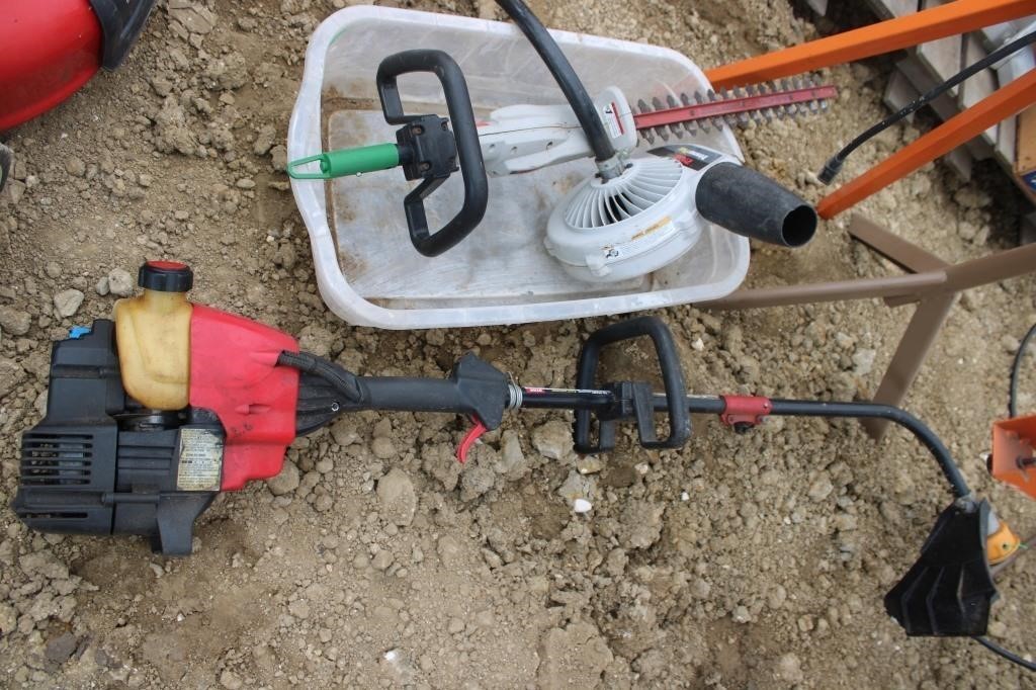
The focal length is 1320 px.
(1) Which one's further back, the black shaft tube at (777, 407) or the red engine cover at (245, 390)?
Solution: The black shaft tube.
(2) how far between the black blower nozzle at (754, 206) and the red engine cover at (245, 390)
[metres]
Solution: 0.642 metres.
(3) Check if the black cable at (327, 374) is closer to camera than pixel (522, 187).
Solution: Yes.
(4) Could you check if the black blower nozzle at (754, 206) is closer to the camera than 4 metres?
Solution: Yes.
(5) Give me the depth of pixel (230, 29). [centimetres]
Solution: 175.2 centimetres.
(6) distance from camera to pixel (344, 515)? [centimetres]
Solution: 164.9 centimetres.
